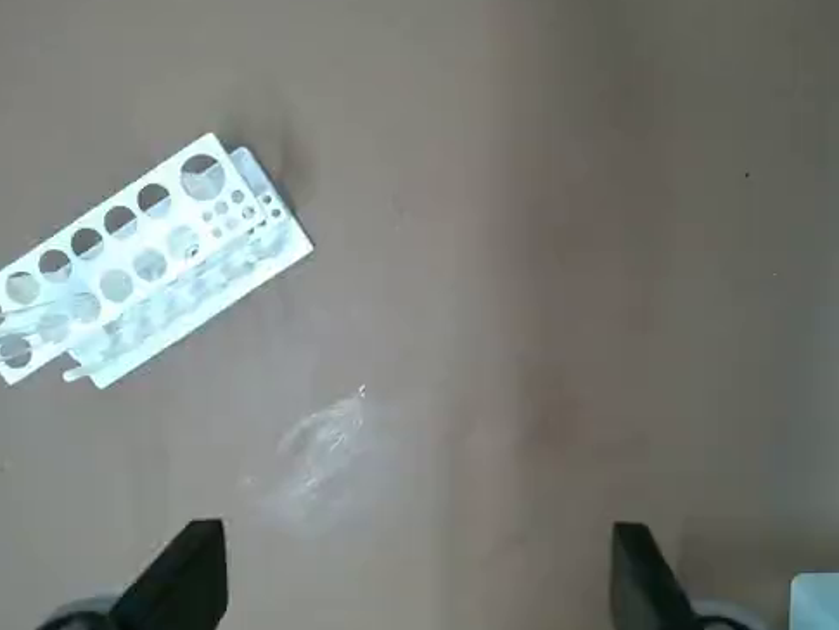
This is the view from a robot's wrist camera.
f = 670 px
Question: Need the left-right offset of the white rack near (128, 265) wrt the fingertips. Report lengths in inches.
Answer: 8.9 in left

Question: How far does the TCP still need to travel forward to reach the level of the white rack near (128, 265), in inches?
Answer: 12.3 in

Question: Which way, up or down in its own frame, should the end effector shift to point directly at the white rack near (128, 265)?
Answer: up

